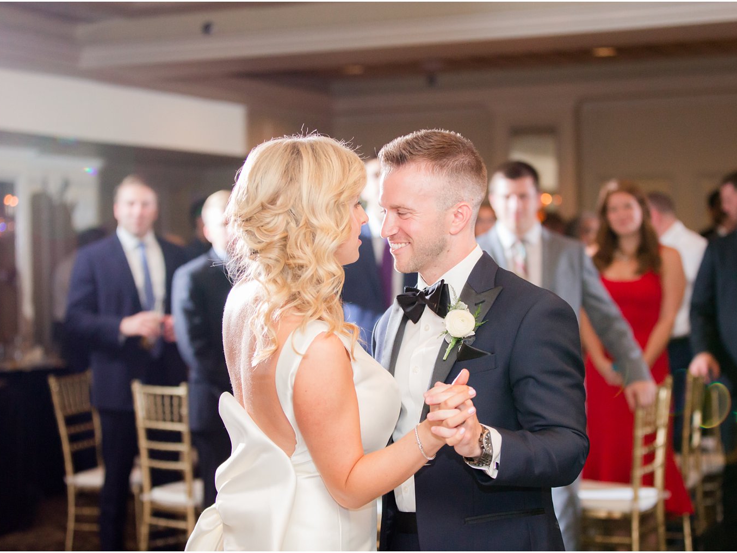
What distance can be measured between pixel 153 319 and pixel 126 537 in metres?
1.42

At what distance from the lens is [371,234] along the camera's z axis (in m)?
4.52

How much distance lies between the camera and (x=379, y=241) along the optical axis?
15.0ft

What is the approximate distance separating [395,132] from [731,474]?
7083mm

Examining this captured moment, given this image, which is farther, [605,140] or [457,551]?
[605,140]

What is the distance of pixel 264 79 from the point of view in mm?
9089

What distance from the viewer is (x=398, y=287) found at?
444cm

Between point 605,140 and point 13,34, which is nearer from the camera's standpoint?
point 13,34

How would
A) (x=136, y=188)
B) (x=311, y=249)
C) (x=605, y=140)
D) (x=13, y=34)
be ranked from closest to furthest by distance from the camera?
(x=311, y=249)
(x=136, y=188)
(x=13, y=34)
(x=605, y=140)

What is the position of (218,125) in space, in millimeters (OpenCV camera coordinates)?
(-1507, -1520, 8622)

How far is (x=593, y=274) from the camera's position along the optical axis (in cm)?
396

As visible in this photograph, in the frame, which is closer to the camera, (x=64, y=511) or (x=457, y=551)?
(x=457, y=551)

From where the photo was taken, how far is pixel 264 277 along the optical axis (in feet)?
6.31

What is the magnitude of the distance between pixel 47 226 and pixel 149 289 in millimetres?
2655

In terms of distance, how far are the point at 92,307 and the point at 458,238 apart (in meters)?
3.49

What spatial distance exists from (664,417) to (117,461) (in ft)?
9.30

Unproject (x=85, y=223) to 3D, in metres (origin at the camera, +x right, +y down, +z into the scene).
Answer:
(-2.55, -0.47, 7.71)

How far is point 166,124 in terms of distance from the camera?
7.97m

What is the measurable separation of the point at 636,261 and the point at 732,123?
529 cm

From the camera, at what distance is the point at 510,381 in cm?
197

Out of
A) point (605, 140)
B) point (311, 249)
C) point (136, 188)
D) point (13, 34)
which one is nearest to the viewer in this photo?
point (311, 249)

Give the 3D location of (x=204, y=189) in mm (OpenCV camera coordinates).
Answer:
(-1761, -933, 9208)

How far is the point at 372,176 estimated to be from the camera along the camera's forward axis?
4367 mm
